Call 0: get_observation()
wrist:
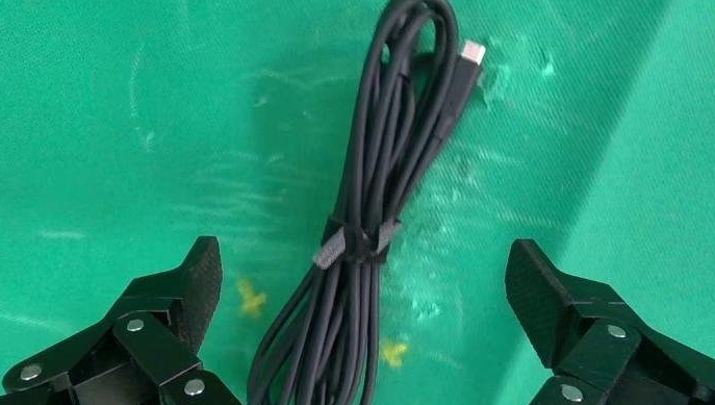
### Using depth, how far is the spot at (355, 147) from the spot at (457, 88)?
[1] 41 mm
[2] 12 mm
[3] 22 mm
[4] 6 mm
[1]

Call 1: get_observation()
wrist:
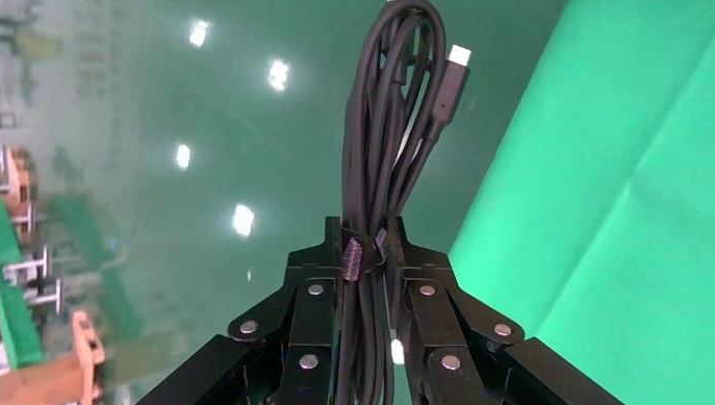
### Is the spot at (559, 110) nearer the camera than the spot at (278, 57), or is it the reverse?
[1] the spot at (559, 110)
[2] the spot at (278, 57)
[1]

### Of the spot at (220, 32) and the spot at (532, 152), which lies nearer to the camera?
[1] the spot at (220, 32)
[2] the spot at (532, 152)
[2]

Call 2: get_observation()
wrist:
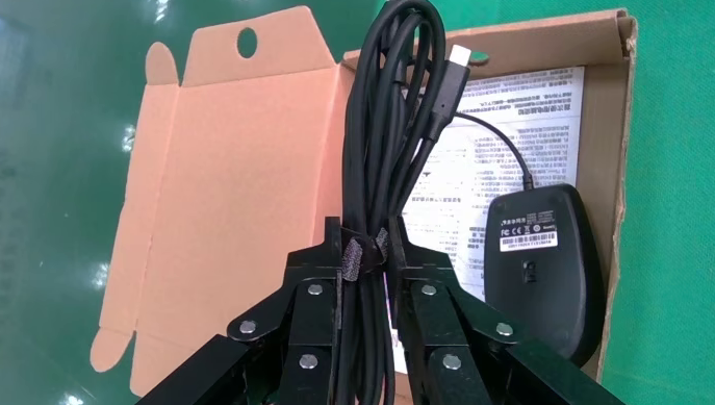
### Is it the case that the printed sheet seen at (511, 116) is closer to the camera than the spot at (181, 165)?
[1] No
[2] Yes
[2]

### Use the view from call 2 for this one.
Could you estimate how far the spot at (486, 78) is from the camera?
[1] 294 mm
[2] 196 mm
[1]

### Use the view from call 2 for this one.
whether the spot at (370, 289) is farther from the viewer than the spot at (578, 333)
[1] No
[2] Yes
[1]

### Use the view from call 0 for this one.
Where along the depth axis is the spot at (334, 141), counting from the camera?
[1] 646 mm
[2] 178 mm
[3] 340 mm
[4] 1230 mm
[2]

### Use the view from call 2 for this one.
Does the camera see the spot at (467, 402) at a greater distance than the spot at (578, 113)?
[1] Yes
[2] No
[2]

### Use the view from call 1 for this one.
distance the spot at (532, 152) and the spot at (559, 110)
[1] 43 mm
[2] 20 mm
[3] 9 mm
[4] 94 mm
[1]

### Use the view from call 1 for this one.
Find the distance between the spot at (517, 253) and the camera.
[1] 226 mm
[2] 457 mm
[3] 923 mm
[2]

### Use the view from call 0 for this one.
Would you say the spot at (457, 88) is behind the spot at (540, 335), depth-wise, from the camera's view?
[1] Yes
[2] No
[1]

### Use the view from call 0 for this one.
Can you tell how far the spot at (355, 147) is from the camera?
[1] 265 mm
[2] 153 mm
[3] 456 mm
[2]

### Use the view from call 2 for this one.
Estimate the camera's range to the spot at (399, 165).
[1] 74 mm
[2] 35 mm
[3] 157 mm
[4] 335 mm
[3]

